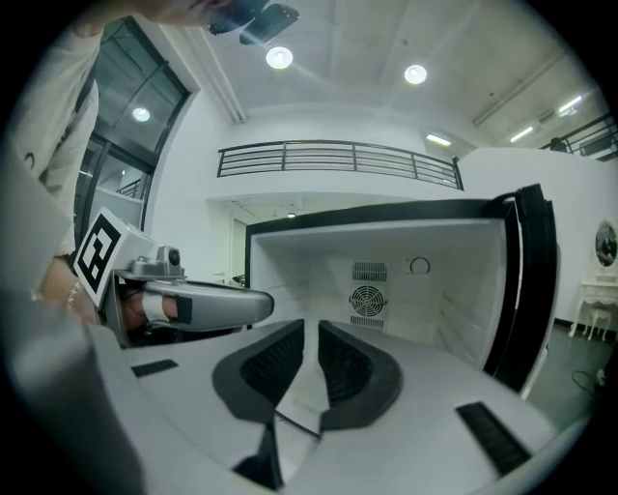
[request] How far is pixel (x=204, y=141) from me, looking through this camera?
[reply] 7.5 feet
[request] In this photo, does the fan vent at (x=369, y=301) lie less than 2 feet from the point the shot was taken from? Write 1 for yes and 0 for no.
[reply] 1
[request] Can you tell how far pixel (x=320, y=129) is from the camera?
[reply] 9.6 feet
[request] Hey, which is nearer the camera, pixel (x=407, y=131) or pixel (x=342, y=241)?
[reply] pixel (x=342, y=241)
[request] How far is pixel (x=342, y=241) away from the fan vent at (x=369, y=301)?
[reply] 0.7 feet
[request] Is pixel (x=216, y=226) nearer to the point the photo was taken from than pixel (x=294, y=295)? Write 1 for yes and 0 for no.
[reply] 0
[request] Camera-to-pixel (x=392, y=217) range?
[reply] 0.5 feet
